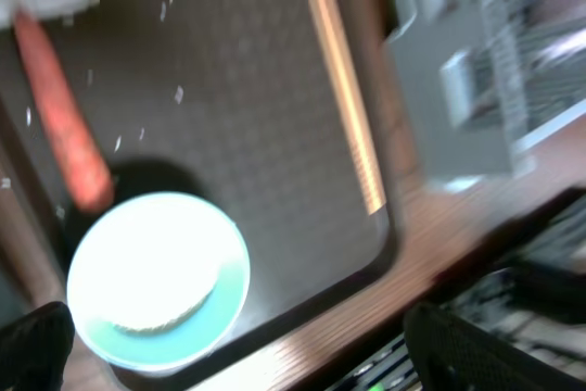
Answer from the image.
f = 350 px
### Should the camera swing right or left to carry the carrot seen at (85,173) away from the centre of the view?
Right.

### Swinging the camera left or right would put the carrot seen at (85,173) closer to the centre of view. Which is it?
Left.

